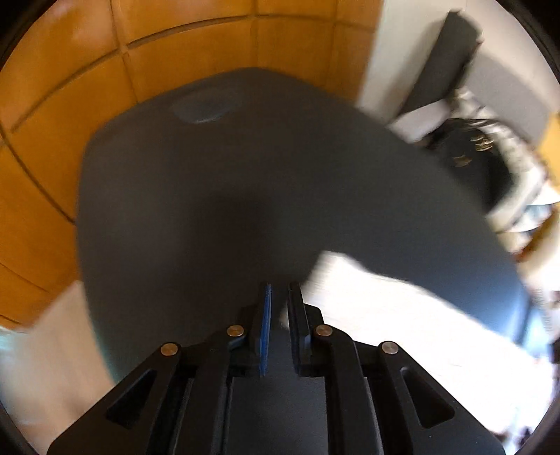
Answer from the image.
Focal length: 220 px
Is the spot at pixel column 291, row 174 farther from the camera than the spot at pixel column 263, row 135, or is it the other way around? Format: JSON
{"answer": "spot at pixel column 263, row 135"}
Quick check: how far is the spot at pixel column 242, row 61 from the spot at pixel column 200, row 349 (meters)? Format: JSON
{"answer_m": 0.746}
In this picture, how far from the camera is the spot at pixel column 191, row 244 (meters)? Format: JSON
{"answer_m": 0.189}
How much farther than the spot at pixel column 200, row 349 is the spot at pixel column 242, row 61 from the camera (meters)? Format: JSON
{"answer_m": 0.446}
